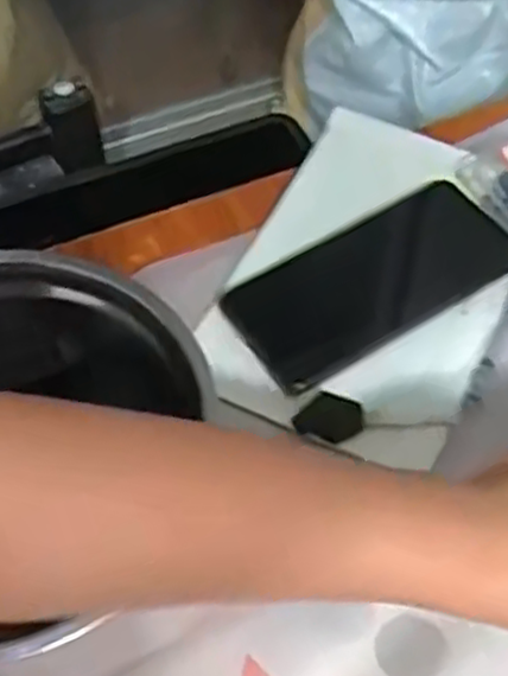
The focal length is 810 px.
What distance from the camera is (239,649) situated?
348mm

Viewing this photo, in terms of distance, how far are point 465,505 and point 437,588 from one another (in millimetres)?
28

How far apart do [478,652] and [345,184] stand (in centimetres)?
27.9

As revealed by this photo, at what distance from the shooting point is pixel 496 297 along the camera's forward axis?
46.0 cm

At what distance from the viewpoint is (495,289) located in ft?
1.517

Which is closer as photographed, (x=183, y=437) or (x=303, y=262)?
(x=183, y=437)

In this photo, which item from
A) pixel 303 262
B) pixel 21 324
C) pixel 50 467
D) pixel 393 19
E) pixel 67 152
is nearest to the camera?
pixel 50 467

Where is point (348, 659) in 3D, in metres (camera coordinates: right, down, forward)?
(0.042, 0.144, 0.352)

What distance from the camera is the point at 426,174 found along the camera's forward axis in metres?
0.504

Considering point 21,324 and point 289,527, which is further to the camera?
point 21,324

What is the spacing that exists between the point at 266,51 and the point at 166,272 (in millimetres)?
1073

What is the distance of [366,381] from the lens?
17.20 inches

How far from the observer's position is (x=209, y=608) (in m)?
0.362

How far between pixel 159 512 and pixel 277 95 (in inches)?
45.21

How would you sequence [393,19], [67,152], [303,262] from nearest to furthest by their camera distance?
[303,262], [393,19], [67,152]

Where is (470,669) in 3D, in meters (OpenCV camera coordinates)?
(0.096, 0.147, 0.349)

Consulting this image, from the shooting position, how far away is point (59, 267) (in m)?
0.421

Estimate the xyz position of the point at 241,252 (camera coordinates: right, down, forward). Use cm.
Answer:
(-0.7, -5.0, 48.8)

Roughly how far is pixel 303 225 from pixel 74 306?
0.148 metres

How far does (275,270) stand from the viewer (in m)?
0.469

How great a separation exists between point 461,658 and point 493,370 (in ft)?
0.518

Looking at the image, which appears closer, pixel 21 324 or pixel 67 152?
pixel 21 324

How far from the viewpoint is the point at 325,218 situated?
49.1 cm
